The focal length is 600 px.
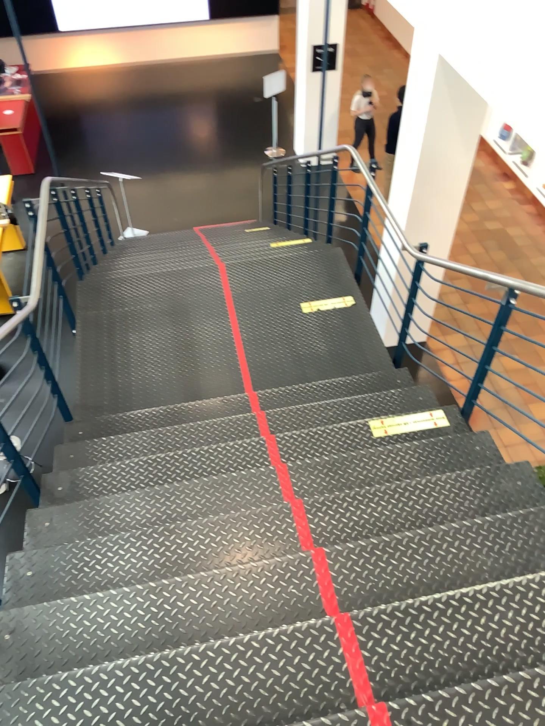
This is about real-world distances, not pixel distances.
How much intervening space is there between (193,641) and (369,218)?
10.8 ft

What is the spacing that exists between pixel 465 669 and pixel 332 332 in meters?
2.88

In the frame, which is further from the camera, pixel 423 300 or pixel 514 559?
pixel 423 300

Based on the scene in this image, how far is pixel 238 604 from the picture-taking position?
6.54ft

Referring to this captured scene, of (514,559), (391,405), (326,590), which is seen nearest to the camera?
(326,590)

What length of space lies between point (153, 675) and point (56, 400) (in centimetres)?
215

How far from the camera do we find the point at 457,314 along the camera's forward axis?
10.6 feet

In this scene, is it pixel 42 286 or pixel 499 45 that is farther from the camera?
pixel 499 45

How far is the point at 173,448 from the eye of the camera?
3.19m

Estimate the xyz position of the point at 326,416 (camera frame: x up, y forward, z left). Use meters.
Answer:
(-0.35, 3.39, -0.31)

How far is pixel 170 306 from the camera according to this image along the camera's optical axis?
14.9ft

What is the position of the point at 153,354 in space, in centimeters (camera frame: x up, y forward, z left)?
(1, 420, 82)

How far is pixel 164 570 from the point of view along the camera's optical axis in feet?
7.17

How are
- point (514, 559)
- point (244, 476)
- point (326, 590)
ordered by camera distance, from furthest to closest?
point (244, 476) → point (514, 559) → point (326, 590)

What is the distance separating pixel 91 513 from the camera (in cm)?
260

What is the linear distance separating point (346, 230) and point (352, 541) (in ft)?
10.7

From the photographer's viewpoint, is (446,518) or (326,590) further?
(446,518)

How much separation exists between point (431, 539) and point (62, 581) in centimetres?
134

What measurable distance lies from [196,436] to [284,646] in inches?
64.4

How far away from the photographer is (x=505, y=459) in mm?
2721

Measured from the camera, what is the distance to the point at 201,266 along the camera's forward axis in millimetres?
4980

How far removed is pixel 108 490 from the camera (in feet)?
9.23

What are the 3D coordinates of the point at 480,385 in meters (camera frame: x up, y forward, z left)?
(-0.15, 3.00, -1.04)
